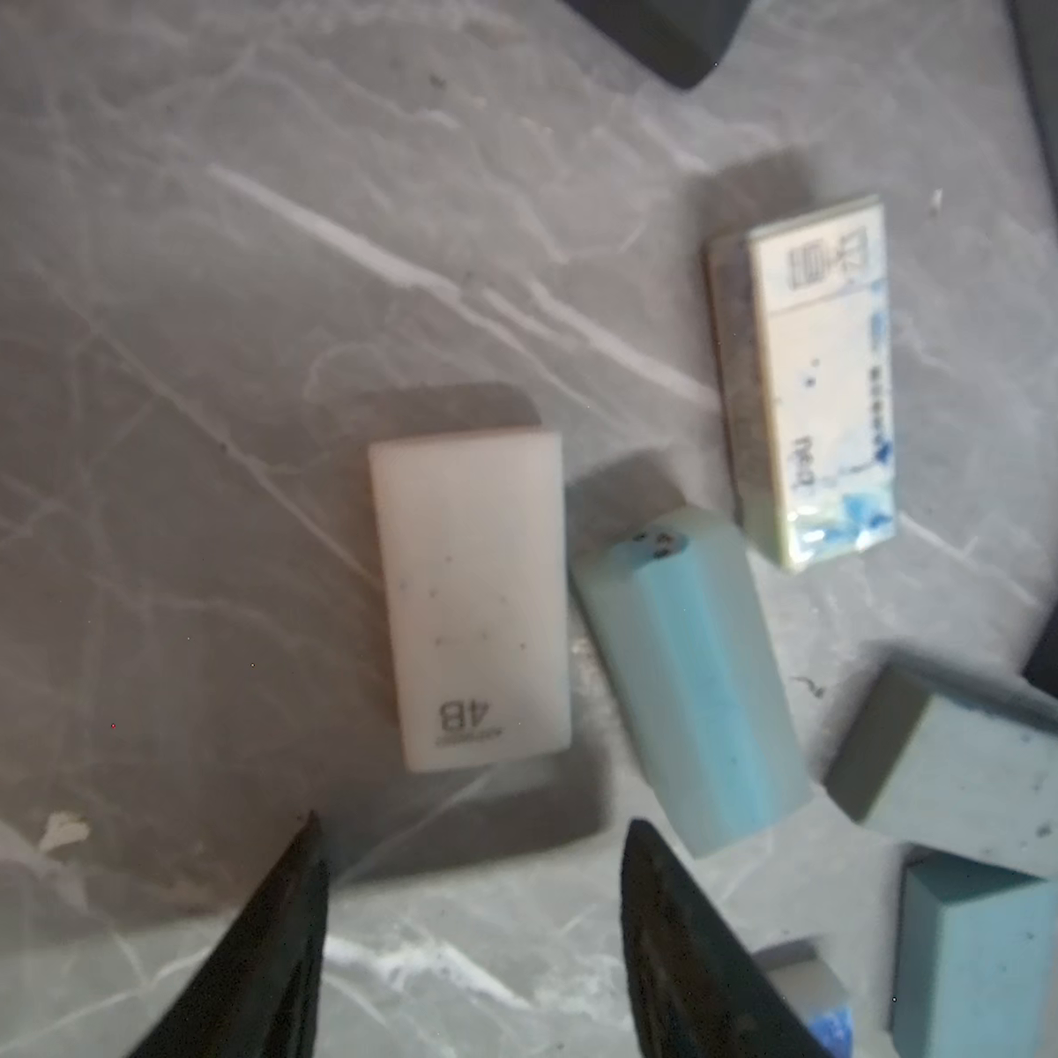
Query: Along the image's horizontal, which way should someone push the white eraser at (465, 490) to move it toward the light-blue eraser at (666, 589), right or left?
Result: right
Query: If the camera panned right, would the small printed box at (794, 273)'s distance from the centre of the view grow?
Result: no
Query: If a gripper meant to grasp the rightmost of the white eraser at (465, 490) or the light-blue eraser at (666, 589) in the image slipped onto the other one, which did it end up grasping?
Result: the white eraser
